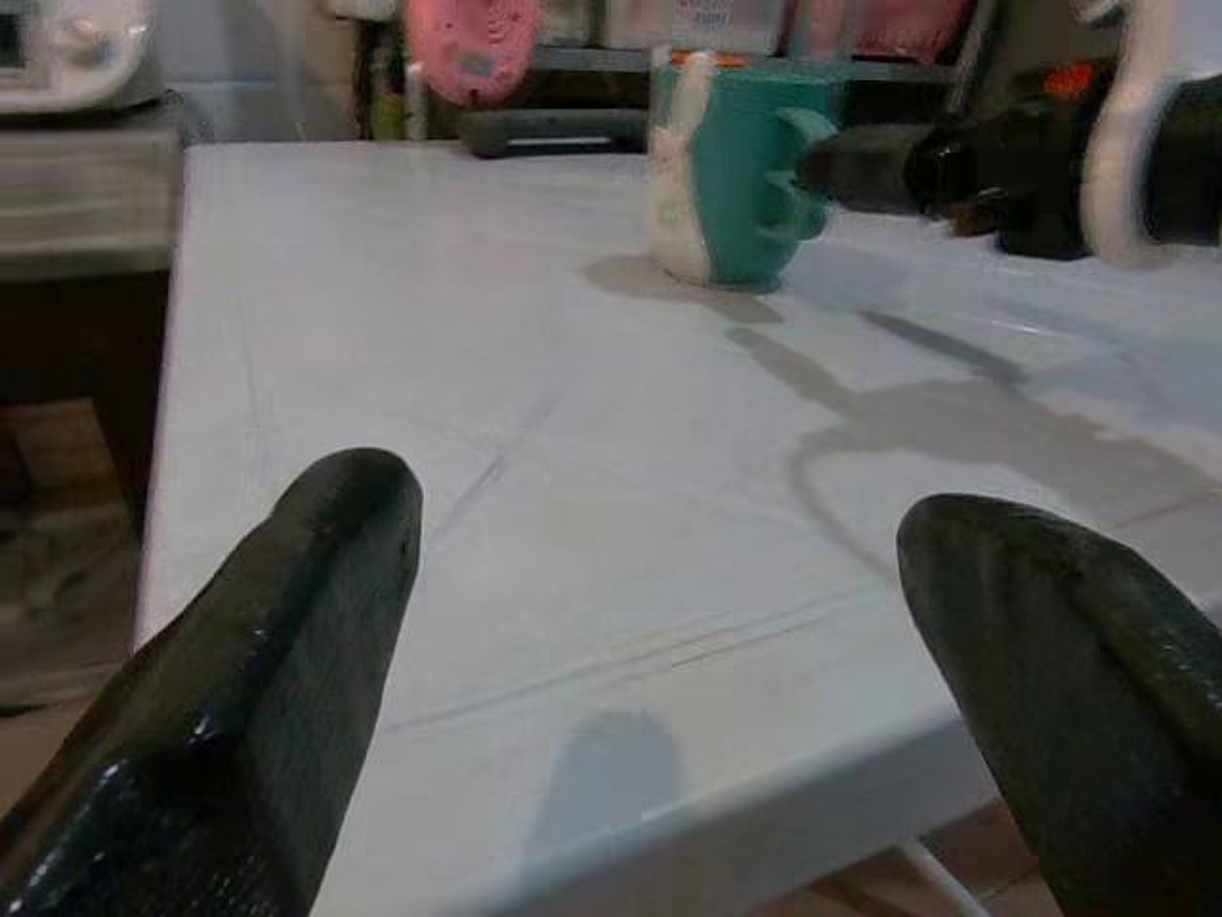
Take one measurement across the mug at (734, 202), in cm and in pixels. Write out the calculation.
Real span ≈ 9.4 cm
Opposite edges: (726, 284), (749, 67)
Span in the image = √((749 - 726)² + (284 - 67)²) = 218 px
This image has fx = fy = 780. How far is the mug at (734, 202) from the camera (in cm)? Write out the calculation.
Distance = focal length · real span / span in the image = 780 · 9.4 / 218 = 33.6 cm
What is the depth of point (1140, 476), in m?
0.240
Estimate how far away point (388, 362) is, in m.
0.287
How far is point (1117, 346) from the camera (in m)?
0.345
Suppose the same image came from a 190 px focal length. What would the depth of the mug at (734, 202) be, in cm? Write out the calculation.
Distance = focal length · real span / span in the image = 190 · 9.4 / 218 = 8.2 cm
